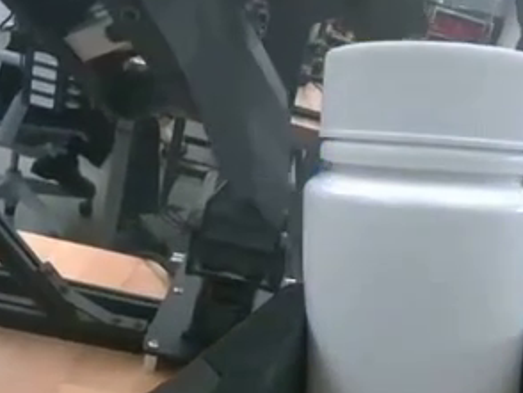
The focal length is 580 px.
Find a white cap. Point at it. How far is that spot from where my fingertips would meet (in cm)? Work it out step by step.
Where the fingertips would meet: pixel (402, 323), depth ~ 10.9 cm
White cap: pixel (449, 95), depth ~ 7.8 cm
Ahead = object depth - fingertip depth = 7.8 - 10.9 = -3.1 cm
Right of the fingertips ~ 0.3 cm
Down from the fingertips ~ -3.6 cm
Distance = sqrt(ahead**2 + right**2 + down**2) = sqrt((-3.1)**2 + 0.3**2 + (-3.6)**2) = 4.8 cm
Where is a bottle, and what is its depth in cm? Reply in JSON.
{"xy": [426, 217], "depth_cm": 7.9}
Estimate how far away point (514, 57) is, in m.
0.080
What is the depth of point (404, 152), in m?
0.081
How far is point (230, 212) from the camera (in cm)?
51.2
